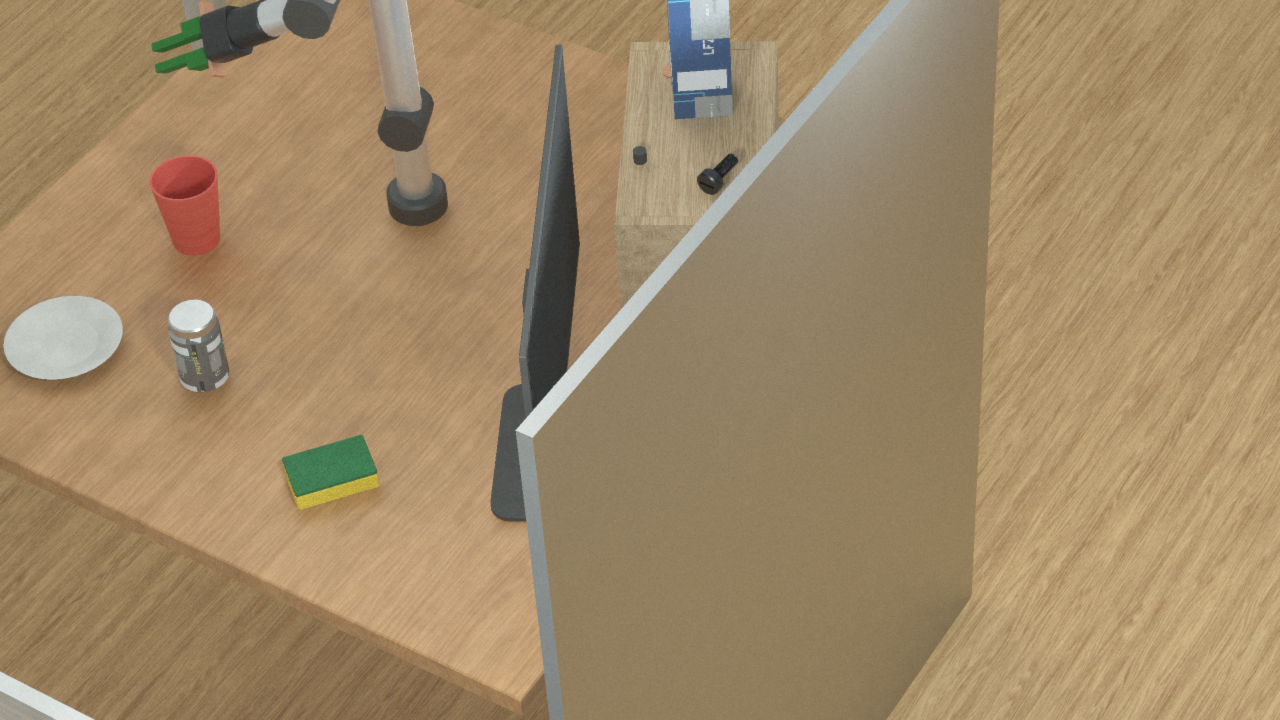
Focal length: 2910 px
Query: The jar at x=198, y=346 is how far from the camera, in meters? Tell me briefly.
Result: 3.52 m.
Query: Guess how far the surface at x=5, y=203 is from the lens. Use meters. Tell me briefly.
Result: 5.10 m, roughly.
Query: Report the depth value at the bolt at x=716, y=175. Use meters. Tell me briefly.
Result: I'd estimate 3.42 m.
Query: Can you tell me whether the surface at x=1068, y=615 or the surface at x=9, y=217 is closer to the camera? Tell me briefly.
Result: The surface at x=1068, y=615 is nearer the lens.
